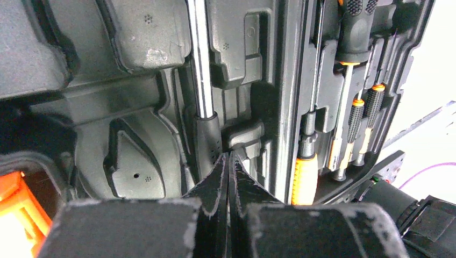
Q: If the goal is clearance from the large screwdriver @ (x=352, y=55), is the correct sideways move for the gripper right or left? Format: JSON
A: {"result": "left"}
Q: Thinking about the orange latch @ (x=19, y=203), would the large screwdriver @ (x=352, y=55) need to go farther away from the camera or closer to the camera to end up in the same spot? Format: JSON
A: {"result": "closer"}
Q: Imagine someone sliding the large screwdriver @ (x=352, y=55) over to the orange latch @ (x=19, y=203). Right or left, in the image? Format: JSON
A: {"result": "left"}
